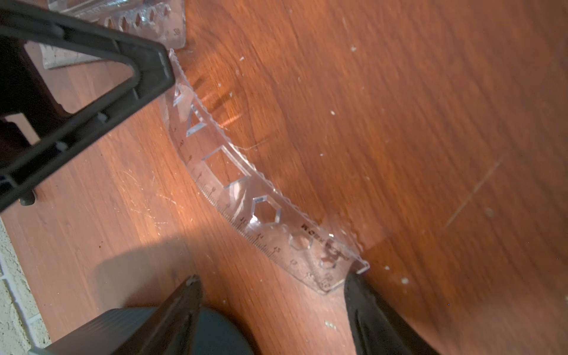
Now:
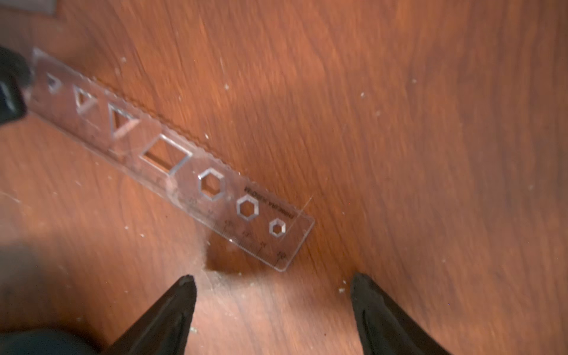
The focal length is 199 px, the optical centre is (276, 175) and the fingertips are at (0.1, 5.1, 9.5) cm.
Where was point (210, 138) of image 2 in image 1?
[336, 113]
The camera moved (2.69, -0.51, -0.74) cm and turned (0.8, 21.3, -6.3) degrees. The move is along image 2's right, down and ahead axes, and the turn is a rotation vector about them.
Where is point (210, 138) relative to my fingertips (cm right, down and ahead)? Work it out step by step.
Same point in image 1: (336, 113)
Lens distortion: small
Without the rotation = (336, 113) rotated by (-0.8, -21.3, 6.3) degrees = (266, 121)
Disparity in x = 266 - 210 = 56 px
Pixels from centre = 266 - 276 = -10 px
Depth = (focal length * move right - pixels from centre * move ahead) / disparity = (199 * 2.69 - (-10) * (-0.74)) / 56 = (535.31 - 7.4) / 56 = 527.91 / 56 = 9.4 cm
Right of the camera: about -3.1 cm
Down from the camera: about -1.6 cm
From the fingertips = (right, down, depth) - fingertips = (-3.1, -1.6, 9.4) - (0.1, 5.1, 9.5) = (-3.2, -6.7, -0.1) cm
If I closed now, would that point be between the fingertips? no
